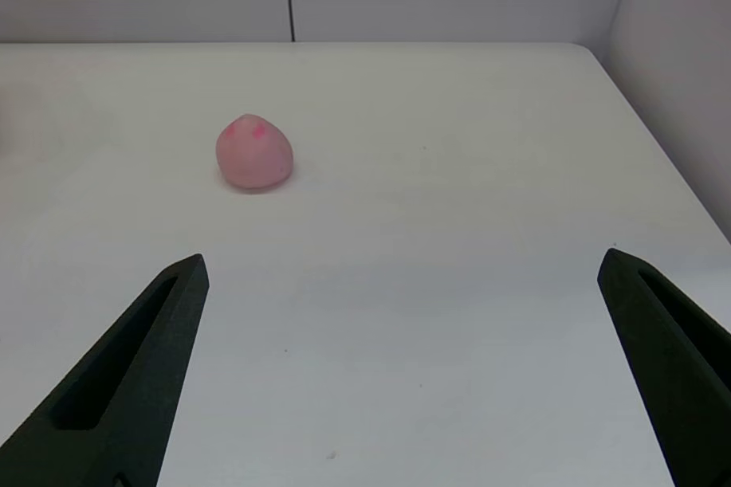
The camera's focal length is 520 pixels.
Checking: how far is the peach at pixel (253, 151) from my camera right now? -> 414 mm
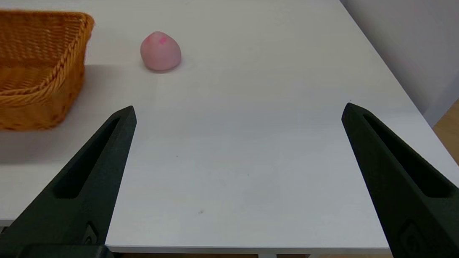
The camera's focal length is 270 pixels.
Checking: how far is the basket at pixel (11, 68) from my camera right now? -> 430 mm
